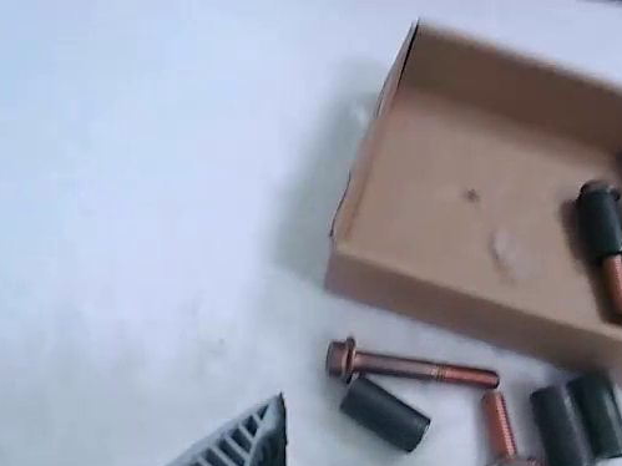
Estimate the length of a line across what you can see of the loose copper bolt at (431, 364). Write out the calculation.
Actual size ≈ 7.4 cm
Edge pixels: (326, 356), (490, 369)
Size in the image = √((490 − 326)² + (369 − 356)²) = 165 px
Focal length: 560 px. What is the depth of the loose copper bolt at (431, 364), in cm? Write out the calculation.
Depth = focal length × actual size ÷ size in the image = 560 × 7.4 ÷ 165 = 25.1 cm
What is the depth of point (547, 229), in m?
0.30
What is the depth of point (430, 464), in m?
0.23
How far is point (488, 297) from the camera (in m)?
0.22
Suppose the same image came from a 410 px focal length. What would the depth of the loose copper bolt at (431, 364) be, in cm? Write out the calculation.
Depth = focal length × actual size ÷ size in the image = 410 × 7.4 ÷ 165 = 18.4 cm
